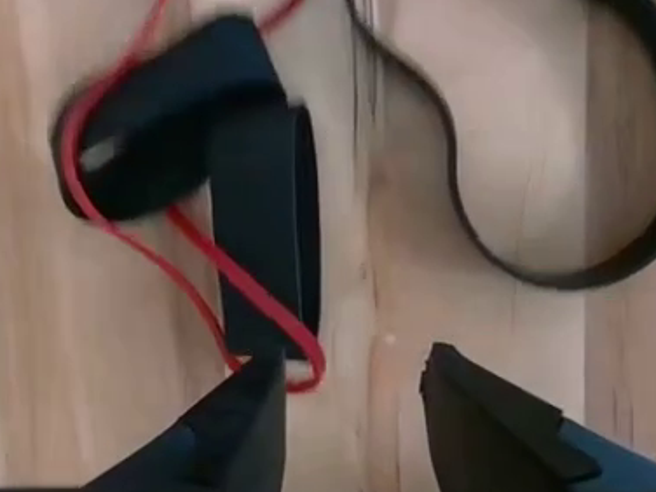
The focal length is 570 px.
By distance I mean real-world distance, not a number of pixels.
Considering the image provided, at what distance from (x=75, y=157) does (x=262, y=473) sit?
0.255 ft

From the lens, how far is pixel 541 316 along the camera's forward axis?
134 millimetres

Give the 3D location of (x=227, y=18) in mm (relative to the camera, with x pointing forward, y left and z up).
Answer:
(120, 21, 48)

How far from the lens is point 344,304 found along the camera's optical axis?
139 millimetres

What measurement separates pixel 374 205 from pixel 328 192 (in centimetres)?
1.1

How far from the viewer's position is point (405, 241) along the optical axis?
13.5 centimetres

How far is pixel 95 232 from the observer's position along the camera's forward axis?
0.143m

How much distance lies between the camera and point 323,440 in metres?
0.143

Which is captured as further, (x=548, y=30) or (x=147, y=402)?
(x=147, y=402)

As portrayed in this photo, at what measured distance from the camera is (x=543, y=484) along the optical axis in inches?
2.41

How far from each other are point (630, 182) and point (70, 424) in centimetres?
15.3

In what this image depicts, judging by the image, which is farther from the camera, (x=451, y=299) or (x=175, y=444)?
(x=451, y=299)

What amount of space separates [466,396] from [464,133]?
0.229 feet

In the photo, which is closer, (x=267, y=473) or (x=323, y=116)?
(x=267, y=473)

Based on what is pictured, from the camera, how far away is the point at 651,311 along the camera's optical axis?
13.1cm

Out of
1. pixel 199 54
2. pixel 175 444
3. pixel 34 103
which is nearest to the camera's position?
pixel 175 444

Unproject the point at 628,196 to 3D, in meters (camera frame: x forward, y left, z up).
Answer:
(0.129, -0.067, 0.011)

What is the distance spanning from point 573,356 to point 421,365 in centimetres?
3.5

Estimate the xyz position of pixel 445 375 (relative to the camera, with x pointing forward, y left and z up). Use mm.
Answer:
(89, -19, -21)

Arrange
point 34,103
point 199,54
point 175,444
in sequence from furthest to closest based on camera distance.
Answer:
point 34,103
point 199,54
point 175,444

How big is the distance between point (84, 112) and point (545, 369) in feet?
0.387

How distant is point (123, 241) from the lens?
0.468 feet

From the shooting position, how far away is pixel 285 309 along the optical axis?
0.404 feet
